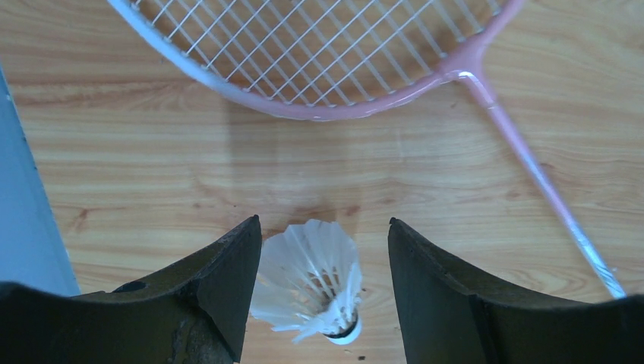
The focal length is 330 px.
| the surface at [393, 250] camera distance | 138mm. |
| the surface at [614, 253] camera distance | 215mm. |
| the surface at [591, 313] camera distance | 40mm. |
